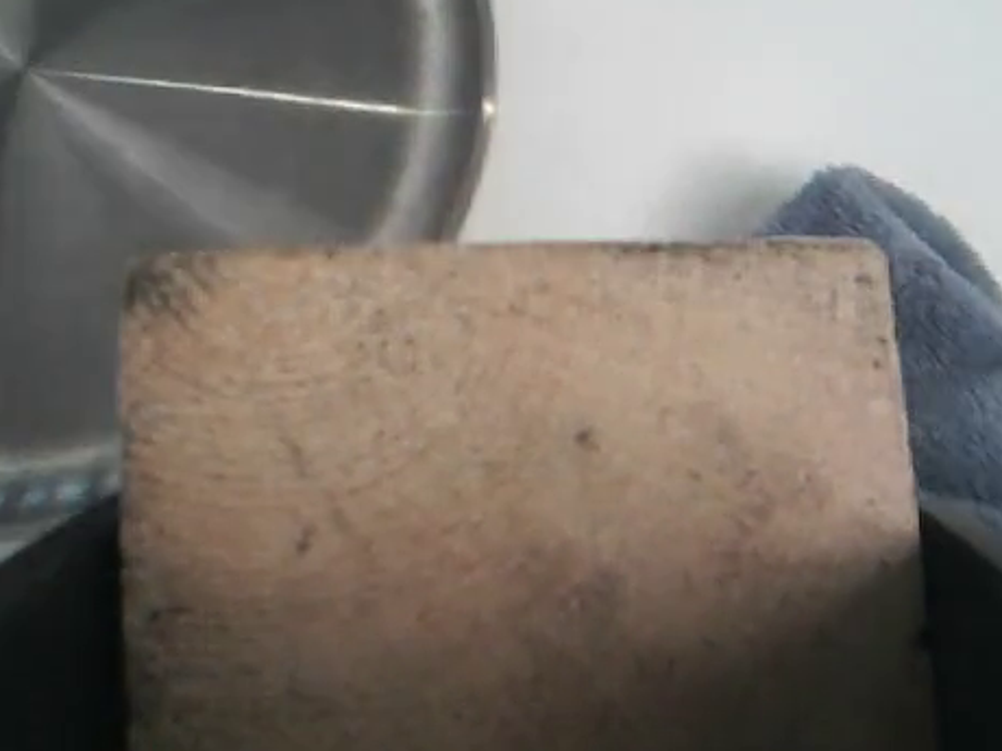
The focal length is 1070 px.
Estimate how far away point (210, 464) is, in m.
0.102
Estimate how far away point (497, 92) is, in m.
0.307
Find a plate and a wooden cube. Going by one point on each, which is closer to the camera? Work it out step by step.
Plate: pixel (105, 179), depth ≈ 29.0 cm
Wooden cube: pixel (519, 571), depth ≈ 10.5 cm
Comparison: 10.5 < 29.0
Closer to the camera: wooden cube
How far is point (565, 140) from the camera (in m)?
0.306
